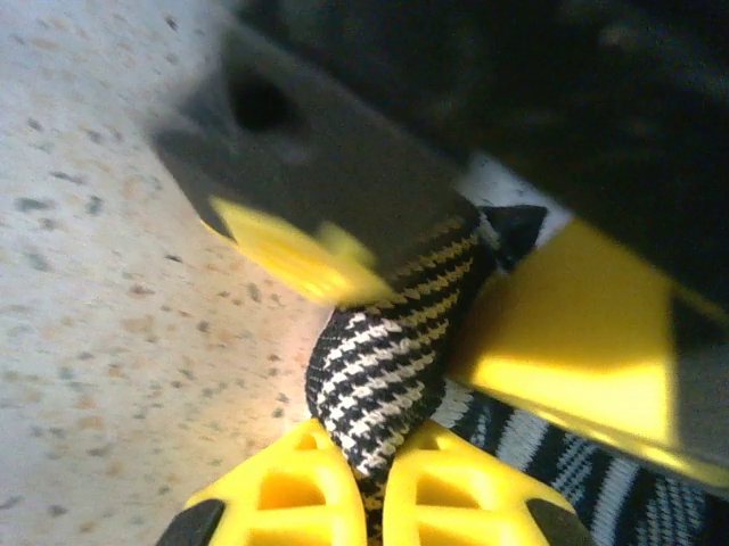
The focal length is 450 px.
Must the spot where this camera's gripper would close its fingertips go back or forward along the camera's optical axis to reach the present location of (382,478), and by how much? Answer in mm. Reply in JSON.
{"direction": "back", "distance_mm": 25}

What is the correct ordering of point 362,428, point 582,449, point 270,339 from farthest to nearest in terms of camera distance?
1. point 582,449
2. point 270,339
3. point 362,428

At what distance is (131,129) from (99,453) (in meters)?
0.069

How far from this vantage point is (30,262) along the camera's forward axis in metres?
0.087

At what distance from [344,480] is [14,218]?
0.080 metres

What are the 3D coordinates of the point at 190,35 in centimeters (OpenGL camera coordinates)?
(-4.2, 5.8, -10.6)

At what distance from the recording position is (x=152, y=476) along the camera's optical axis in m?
0.093

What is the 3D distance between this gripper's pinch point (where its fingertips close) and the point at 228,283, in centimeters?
4.9

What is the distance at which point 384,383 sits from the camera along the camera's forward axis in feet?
0.256

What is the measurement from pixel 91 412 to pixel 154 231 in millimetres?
39

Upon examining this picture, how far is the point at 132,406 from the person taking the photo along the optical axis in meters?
0.092

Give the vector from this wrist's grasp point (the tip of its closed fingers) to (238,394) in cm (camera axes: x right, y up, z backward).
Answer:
(-3.1, 0.8, -1.0)

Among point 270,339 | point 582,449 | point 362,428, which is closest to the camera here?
point 362,428

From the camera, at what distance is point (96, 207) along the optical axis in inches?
3.66

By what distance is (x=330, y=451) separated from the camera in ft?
0.250

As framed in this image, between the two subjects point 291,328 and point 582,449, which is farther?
point 582,449

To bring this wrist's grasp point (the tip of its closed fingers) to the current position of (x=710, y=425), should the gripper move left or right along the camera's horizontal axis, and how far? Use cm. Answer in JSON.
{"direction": "right", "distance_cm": 3.3}

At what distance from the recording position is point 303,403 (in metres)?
0.109

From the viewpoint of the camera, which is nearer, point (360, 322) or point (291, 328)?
point (360, 322)

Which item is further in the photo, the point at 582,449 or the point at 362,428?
the point at 582,449

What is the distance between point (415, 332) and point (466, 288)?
0.55 inches

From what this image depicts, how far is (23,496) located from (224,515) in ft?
0.173

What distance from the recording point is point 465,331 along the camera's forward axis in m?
0.085

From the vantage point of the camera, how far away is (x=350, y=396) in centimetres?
7.9

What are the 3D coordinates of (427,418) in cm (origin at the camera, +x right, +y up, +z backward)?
(1.2, -2.7, -8.4)

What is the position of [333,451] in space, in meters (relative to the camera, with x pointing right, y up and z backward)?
(-0.006, -0.030, -0.076)
